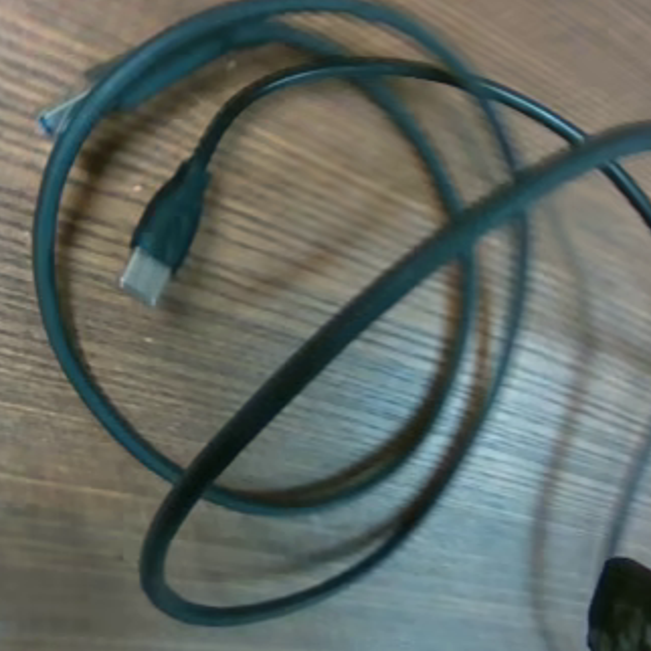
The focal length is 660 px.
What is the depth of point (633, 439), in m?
0.209
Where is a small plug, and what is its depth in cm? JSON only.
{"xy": [170, 219], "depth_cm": 12.6}
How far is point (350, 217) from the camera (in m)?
0.157
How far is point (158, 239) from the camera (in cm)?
12.6
